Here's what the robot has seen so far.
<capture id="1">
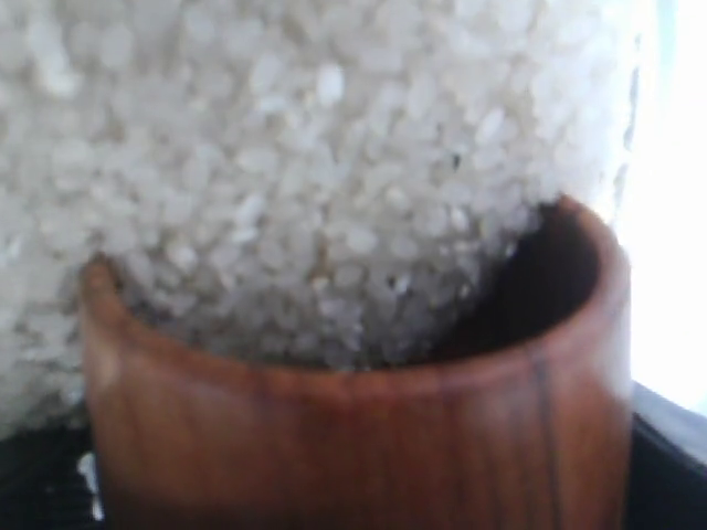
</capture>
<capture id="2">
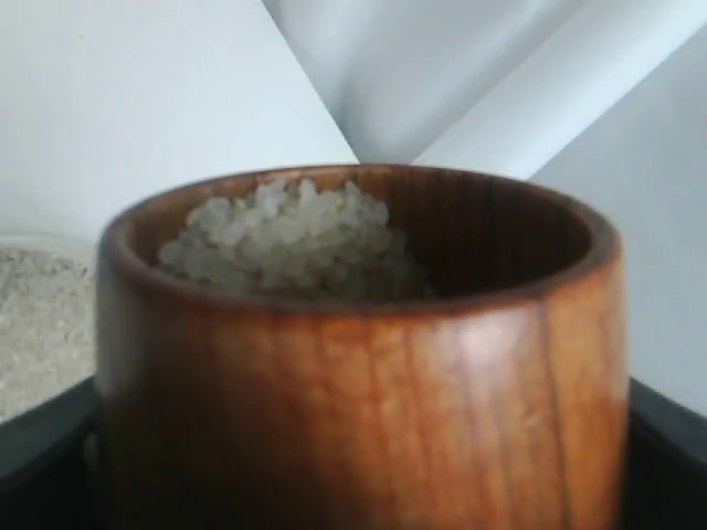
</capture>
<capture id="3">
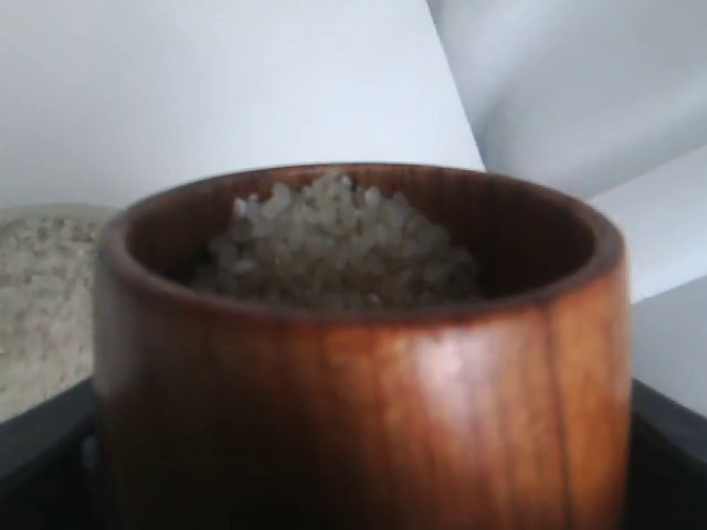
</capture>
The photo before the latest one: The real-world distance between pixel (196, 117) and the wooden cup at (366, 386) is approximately 41.7 centimeters.
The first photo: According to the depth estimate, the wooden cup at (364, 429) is 5.7 centimeters from the camera.
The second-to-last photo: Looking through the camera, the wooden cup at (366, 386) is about 5.6 centimeters away.
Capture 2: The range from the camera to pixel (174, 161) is 39.9 centimeters.
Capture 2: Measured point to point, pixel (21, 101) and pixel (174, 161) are 10.0 centimeters apart.
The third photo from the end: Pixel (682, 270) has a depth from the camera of 20.7 centimeters.
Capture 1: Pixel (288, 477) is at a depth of 5.9 centimeters.
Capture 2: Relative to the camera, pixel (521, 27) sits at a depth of 42.1 centimeters.
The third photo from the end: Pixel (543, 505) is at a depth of 6.5 centimeters.
